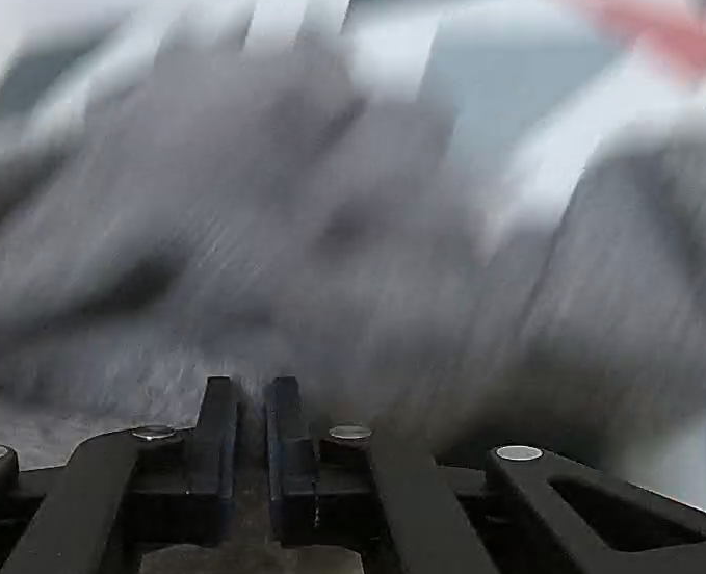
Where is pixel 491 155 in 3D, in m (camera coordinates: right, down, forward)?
(0.057, -0.052, 0.312)

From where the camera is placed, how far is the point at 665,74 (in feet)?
1.030

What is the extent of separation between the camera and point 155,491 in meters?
0.089

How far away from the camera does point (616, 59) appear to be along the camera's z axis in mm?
329

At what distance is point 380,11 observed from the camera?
16.26 inches

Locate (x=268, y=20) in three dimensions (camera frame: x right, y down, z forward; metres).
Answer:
(-0.048, -0.158, 0.444)

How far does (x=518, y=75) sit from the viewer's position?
1.119ft

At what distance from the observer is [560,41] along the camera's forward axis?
1.144 feet

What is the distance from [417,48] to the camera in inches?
14.92

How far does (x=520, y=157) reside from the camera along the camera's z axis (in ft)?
1.004

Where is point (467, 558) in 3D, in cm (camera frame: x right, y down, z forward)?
(1.1, 2.6, 7.1)

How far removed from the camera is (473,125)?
328mm
